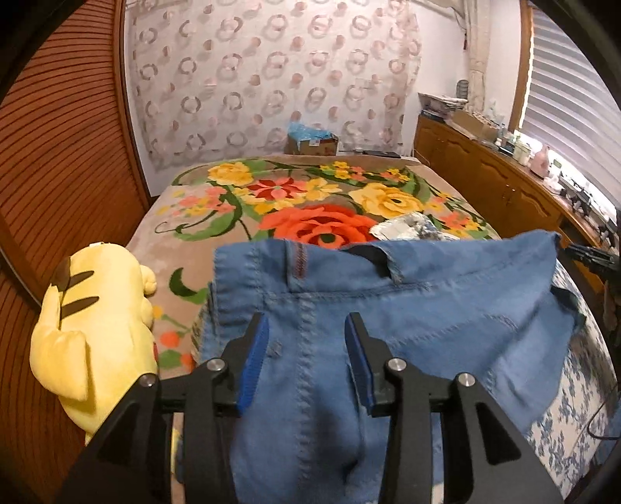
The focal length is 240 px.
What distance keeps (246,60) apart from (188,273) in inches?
63.64

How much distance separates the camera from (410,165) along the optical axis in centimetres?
129.0

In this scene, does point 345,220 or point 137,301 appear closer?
point 137,301

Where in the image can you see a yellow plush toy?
(97, 321)

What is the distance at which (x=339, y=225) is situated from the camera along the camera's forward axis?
80.2cm

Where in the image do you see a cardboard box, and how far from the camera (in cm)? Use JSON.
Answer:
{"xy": [310, 145], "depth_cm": 159.3}

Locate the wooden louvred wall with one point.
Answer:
(58, 174)

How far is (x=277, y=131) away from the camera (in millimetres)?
1687

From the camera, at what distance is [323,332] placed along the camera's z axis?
19.4 centimetres

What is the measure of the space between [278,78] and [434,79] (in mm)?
1426

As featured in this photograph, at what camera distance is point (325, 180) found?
1051 mm

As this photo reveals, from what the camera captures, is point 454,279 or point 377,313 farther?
point 454,279

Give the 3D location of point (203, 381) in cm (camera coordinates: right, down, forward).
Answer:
(-3.3, 4.0, 6.4)

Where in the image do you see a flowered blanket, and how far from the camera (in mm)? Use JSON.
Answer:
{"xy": [310, 202], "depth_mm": 911}

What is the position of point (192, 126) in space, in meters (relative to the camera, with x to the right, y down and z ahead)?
(-0.888, -1.010, 1.474)

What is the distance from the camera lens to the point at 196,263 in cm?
57.6

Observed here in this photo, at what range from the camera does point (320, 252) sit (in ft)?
0.73

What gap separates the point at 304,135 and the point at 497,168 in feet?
4.67

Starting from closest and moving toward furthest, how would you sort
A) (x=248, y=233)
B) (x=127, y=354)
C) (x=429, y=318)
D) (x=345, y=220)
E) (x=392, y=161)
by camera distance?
(x=429, y=318), (x=127, y=354), (x=248, y=233), (x=345, y=220), (x=392, y=161)

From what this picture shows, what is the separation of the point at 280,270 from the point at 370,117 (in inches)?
77.89

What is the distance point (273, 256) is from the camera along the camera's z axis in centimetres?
22.2
